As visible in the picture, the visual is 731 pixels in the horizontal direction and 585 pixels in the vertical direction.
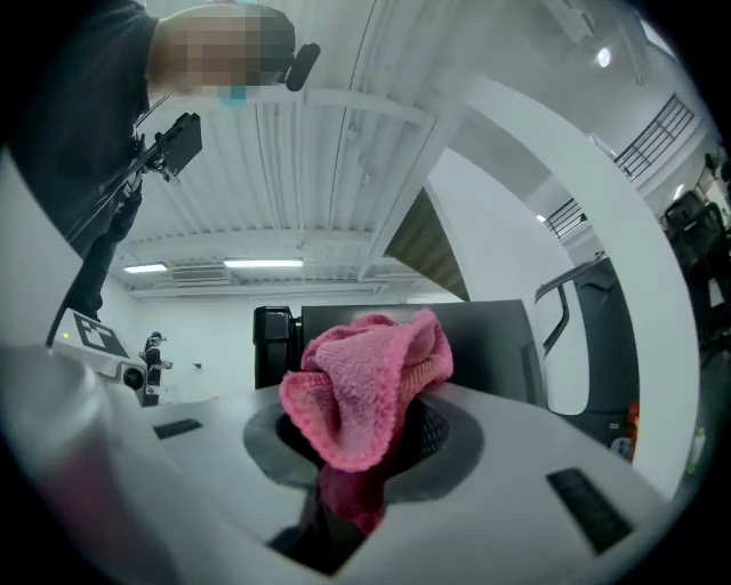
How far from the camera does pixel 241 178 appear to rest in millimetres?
1452

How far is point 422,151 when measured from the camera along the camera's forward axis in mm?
1243

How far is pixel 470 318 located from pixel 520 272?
177.9 cm

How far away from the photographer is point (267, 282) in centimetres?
339.7

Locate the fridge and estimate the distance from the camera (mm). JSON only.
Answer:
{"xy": [470, 331], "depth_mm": 192}

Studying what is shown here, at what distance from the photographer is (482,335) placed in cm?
19.5

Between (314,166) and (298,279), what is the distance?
2.585 m

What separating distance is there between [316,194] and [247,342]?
3.000 m

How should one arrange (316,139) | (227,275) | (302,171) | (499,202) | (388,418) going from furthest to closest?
(227,275), (499,202), (302,171), (316,139), (388,418)

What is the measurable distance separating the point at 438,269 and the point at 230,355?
4186 mm

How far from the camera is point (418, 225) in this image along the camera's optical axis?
2.250 m

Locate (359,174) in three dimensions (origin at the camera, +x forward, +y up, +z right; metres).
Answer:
(1.691, 1.255, -0.049)

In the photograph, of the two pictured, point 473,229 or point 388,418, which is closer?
point 388,418

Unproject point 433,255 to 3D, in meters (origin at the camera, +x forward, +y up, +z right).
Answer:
(2.576, 0.523, 1.094)

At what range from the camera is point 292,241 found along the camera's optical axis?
2.284 metres

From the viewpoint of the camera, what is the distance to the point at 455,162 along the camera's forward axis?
79.18 inches

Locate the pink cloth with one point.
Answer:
(366,383)

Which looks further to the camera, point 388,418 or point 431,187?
point 431,187

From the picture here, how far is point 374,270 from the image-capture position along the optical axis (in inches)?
135.69
